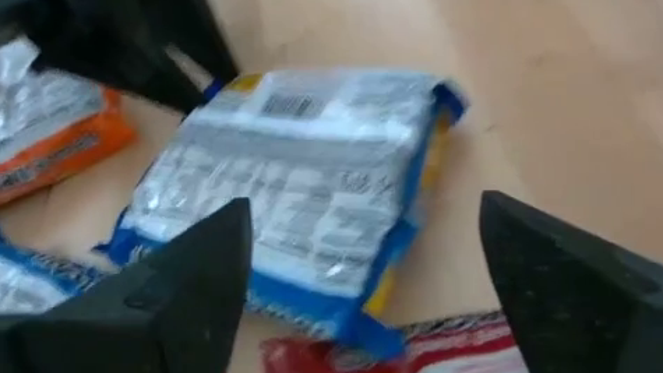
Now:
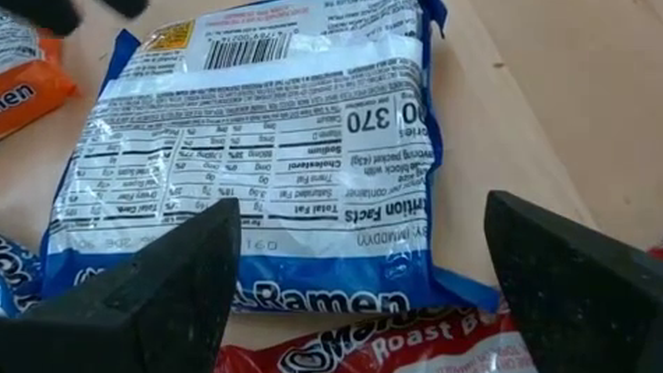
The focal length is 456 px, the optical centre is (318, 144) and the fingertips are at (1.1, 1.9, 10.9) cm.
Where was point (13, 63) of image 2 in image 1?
[83, 115]
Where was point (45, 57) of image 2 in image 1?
[108, 109]
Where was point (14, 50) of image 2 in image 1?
[84, 104]
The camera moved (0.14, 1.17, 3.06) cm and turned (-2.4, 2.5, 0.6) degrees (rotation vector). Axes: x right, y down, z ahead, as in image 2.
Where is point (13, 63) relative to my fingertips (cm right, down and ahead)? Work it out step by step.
Same point in image 1: (83, 115)
Lens distortion: small
Corrected for the turn = (83, 115) rotated by (2.4, -2.5, -0.6) degrees = (56, 97)
Disparity in x = 56 - 13 = 43 px
Pixels from centre = 56 - 318 = -262 px
Depth = (focal length * move right - pixels from centre * move ahead) / disparity = (456 * 0.14 - (-262) * 3.06) / 43 = (63.84 - (-801.72)) / 43 = 865.56 / 43 = 20.1 cm
Right of the camera ≈ -13.6 cm
Down from the camera ≈ -3.6 cm
From the fingertips = (right, down, depth) - fingertips = (-13.6, -3.6, 20.1) - (1.1, 1.9, 10.9) = (-14.7, -5.5, 9.2) cm
Between the fingers? no
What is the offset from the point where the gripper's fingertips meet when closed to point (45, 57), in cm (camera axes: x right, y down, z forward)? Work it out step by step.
Same point in image 1: (108, 109)
Lens distortion: small
Corrected for the turn = (108, 109) rotated by (2.4, -2.5, -0.6) degrees = (82, 91)
Disparity in x = 82 - 45 = 37 px
Pixels from centre = 82 - 318 = -236 px
Depth = (focal length * move right - pixels from centre * move ahead) / disparity = (456 * 0.14 - (-236) * 3.06) / 37 = (63.84 - (-722.16)) / 37 = 786 / 37 = 21.2 cm
Right of the camera ≈ -12.9 cm
Down from the camera ≈ -4.0 cm
From the fingertips = (right, down, depth) - fingertips = (-12.9, -4.0, 21.2) - (1.1, 1.9, 10.9) = (-14.0, -5.9, 10.3) cm
Between the fingers? no
